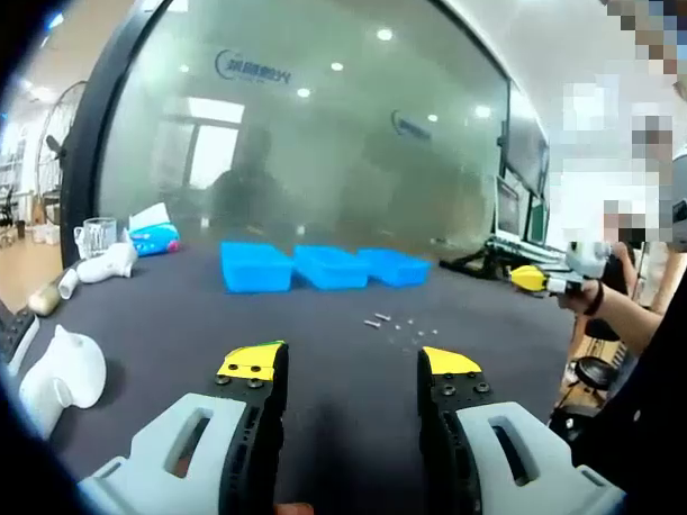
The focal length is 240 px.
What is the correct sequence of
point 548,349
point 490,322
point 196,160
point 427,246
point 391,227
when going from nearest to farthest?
point 548,349 < point 490,322 < point 196,160 < point 391,227 < point 427,246

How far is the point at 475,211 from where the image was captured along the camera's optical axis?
114.7cm

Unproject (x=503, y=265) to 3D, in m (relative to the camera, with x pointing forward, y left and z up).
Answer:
(0.741, -0.589, -0.035)

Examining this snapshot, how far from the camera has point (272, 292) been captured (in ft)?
1.413

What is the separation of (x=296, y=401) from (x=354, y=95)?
2.797 ft

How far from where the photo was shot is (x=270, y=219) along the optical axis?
0.655 metres

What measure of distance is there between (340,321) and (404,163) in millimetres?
712

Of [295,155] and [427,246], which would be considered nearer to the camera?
[295,155]

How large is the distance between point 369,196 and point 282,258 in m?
0.464

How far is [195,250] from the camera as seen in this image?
56.3 centimetres

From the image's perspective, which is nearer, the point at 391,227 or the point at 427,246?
the point at 391,227

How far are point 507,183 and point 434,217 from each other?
36.8cm

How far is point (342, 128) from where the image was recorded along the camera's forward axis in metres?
0.696

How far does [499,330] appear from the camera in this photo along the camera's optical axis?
0.341 m

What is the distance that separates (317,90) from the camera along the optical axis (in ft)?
2.039

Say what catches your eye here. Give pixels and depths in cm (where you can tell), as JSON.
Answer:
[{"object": "dark worktop", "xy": [327, 380], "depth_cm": 21.0}, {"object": "frosted glass wall", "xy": [327, 133]}, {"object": "clear cup", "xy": [98, 235]}, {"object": "blue-and-white packet", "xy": [154, 236], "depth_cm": 41.8}]

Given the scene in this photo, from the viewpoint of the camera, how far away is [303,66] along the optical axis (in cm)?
57.5

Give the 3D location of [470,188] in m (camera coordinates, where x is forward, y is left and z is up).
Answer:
(1.085, -0.662, 0.361)
